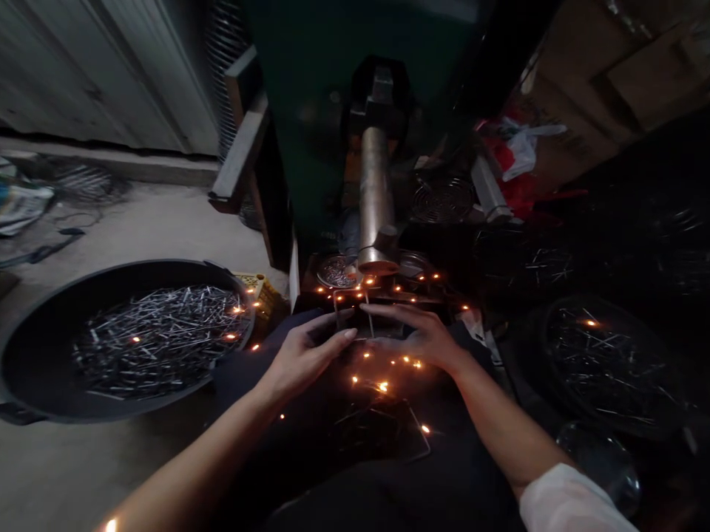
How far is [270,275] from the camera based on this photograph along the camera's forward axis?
110.2cm

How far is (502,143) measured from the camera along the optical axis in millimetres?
494

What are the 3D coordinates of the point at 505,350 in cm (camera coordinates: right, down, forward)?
(43.1, 31.9, 62.1)

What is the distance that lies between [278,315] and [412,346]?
0.81 meters

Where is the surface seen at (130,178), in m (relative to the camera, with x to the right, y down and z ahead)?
(-1.054, -0.549, 1.215)

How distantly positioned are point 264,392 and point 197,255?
1.03 metres

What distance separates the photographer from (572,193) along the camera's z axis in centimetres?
66.9

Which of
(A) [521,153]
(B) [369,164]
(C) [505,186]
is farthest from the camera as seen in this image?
(C) [505,186]

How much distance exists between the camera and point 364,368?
16.55 inches

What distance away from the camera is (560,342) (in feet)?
1.68

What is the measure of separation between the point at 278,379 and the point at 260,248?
0.98 metres

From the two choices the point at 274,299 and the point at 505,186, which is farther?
the point at 274,299

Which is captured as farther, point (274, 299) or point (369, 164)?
point (274, 299)

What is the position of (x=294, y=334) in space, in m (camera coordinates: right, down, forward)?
(-0.070, 0.106, 0.283)

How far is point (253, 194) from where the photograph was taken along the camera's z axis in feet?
2.02

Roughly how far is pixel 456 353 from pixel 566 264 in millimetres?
611

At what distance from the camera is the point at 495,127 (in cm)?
51.5

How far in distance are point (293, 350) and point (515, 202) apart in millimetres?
853

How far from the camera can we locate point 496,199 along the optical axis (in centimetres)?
31.9

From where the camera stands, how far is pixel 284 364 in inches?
10.24

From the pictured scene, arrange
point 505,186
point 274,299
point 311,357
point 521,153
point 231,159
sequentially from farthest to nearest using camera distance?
point 274,299
point 505,186
point 521,153
point 231,159
point 311,357

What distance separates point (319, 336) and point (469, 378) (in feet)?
0.68
